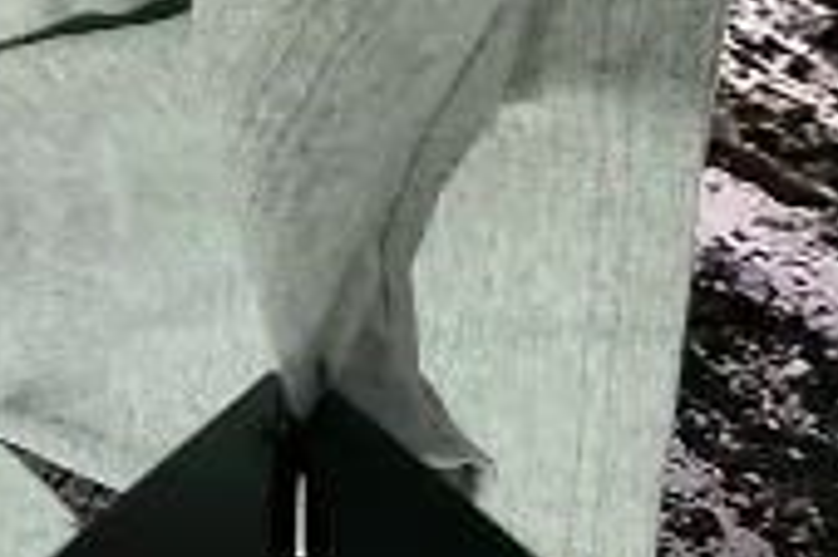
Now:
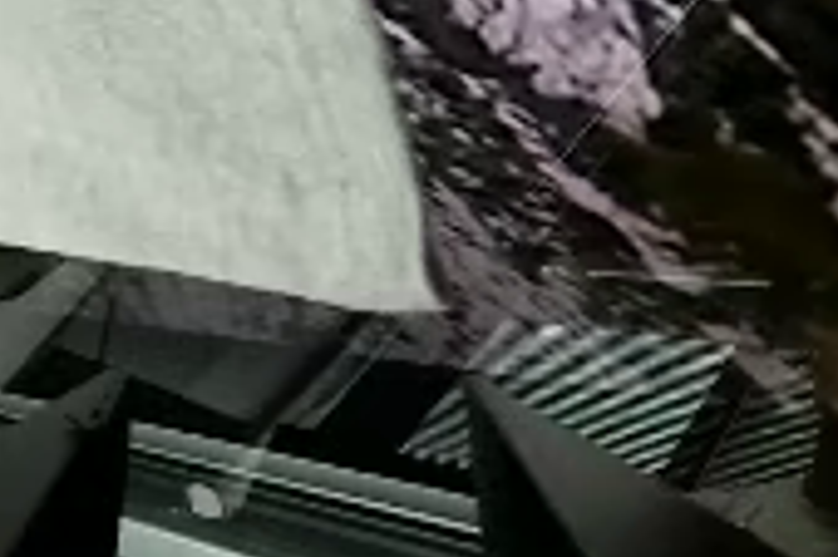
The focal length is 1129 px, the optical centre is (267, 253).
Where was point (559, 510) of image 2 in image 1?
on the gripper
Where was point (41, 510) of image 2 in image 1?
on the gripper
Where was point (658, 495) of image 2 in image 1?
on the gripper
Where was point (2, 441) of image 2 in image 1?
on the gripper
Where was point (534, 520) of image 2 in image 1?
on the gripper
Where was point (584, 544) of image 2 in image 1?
on the gripper
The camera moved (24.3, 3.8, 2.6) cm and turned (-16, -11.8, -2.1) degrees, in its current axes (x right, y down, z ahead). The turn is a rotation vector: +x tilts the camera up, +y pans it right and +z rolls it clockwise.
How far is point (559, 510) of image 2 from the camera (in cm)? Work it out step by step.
Match in image 1: it moves with the camera, so can't triangulate
Depth by eye ≈ 12.3 cm
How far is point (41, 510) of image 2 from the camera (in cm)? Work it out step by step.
Match in image 1: it moves with the camera, so can't triangulate
Depth by eye ≈ 12.6 cm
